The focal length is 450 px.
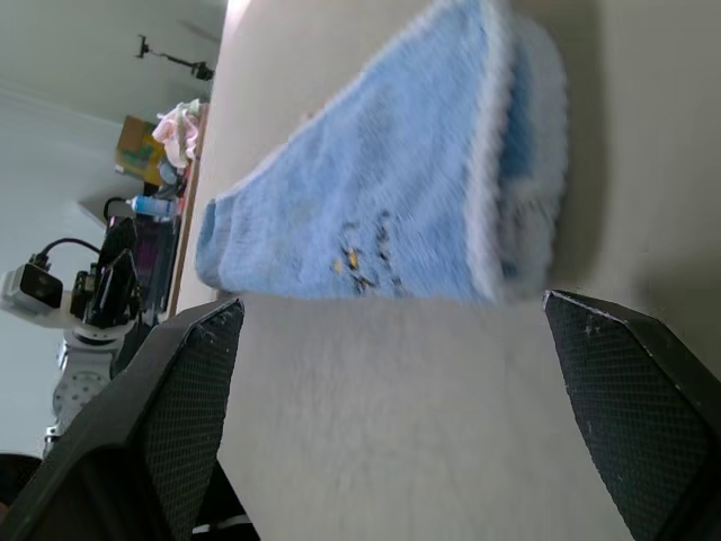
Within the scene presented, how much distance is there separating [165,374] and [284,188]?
20.3 cm

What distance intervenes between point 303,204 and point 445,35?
0.369 feet

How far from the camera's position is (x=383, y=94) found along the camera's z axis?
0.175 metres

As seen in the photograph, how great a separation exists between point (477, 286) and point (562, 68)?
0.226ft

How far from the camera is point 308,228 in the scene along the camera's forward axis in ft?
0.712

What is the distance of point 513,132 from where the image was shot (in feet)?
0.375

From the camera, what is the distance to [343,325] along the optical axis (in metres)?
0.235

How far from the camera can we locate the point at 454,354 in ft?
0.519

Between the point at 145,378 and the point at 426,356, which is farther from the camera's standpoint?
the point at 426,356

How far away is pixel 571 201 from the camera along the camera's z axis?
0.395ft

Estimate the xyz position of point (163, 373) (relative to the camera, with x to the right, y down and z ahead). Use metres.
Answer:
(-0.027, 0.015, 0.064)

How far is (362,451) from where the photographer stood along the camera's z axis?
0.199 meters

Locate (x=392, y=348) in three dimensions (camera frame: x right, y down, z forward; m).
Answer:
(0.016, 0.034, 0.194)

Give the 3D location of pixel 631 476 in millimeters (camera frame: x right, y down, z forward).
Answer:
(45, 33, 71)

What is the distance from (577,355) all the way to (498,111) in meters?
0.064

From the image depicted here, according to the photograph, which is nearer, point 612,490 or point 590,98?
point 612,490

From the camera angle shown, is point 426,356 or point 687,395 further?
point 426,356

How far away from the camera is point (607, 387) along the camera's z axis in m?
0.077

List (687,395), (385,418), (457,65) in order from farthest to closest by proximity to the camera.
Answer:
(385,418) → (457,65) → (687,395)

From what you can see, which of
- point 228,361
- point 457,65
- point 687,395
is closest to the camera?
point 687,395

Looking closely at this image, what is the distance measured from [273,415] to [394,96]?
0.713 feet

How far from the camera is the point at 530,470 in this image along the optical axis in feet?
0.403

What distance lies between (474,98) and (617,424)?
8.7cm
